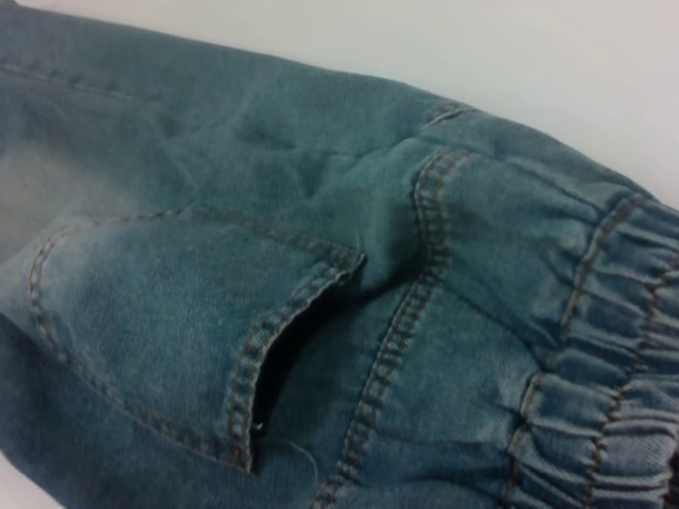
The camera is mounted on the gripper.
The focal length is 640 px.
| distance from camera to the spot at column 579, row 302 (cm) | 19.4 |
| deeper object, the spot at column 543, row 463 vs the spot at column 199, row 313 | spot at column 199, row 313 |
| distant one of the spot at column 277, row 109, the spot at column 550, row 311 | spot at column 277, row 109 |
